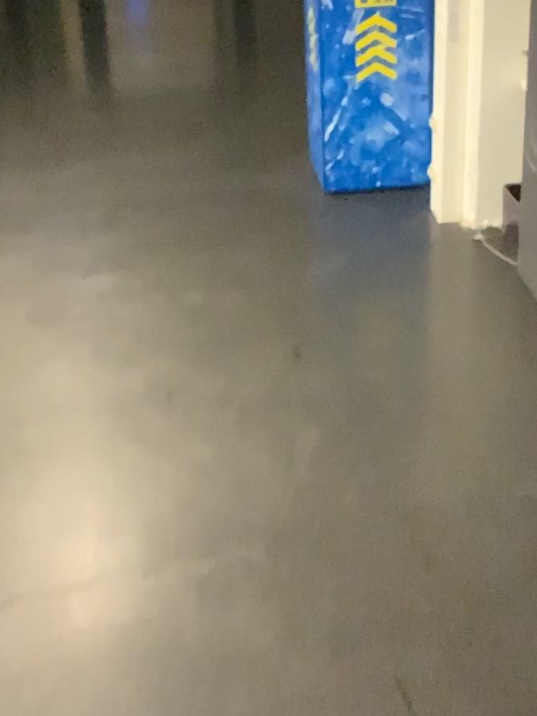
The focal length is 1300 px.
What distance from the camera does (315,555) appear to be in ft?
8.16

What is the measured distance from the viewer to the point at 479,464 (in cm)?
274

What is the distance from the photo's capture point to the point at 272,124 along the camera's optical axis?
4817mm

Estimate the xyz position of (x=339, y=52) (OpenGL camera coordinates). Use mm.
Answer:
(222, 959, -4005)

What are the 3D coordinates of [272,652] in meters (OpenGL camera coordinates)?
(0.01, -0.50, -2.25)

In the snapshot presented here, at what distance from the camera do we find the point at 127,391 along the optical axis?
308cm

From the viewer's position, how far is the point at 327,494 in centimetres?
267

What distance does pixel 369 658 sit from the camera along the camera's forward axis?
7.29ft

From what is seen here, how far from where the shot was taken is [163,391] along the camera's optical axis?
10.1 ft

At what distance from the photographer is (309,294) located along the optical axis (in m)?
3.53

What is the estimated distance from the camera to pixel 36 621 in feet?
7.68

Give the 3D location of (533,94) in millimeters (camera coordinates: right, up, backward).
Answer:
(680, 674, -3260)
